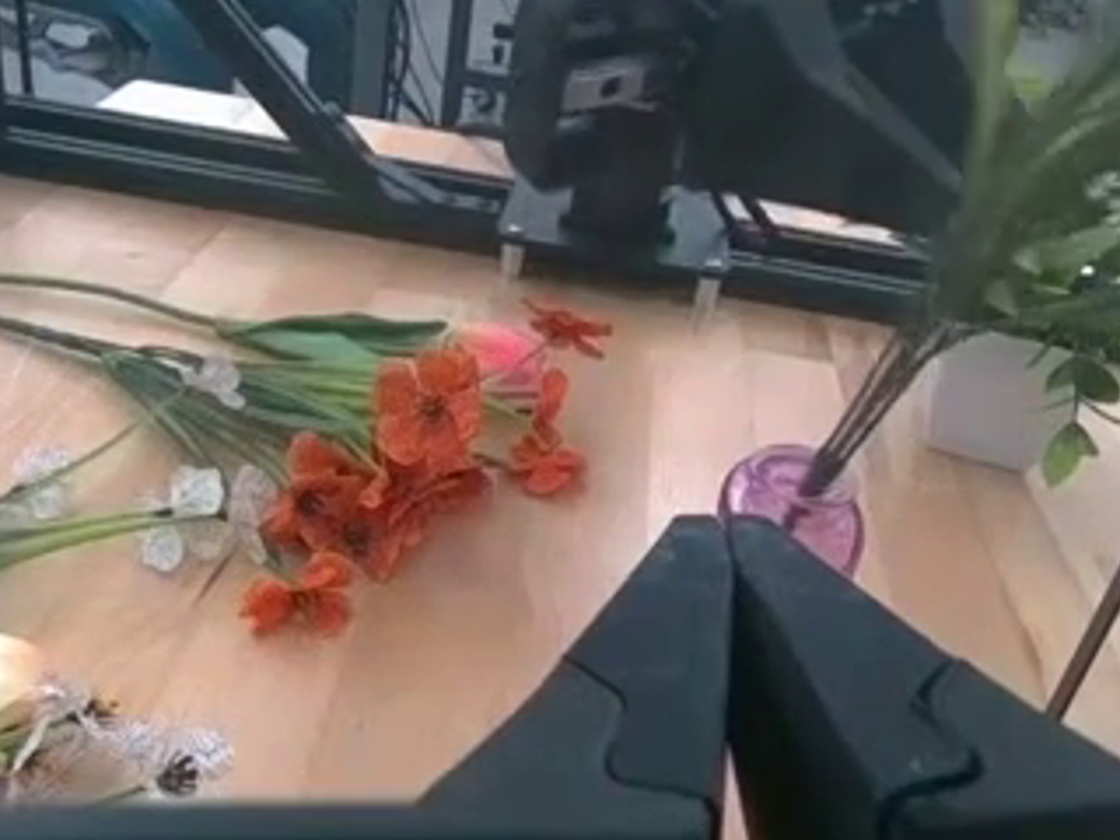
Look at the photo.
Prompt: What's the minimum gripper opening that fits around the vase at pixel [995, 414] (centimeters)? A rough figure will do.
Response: I'd say 6 cm.

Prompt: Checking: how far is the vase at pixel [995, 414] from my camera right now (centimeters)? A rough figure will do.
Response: Roughly 50 cm from the viewpoint.

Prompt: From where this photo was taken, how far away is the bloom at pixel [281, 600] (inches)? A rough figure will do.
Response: 14 in from the camera.

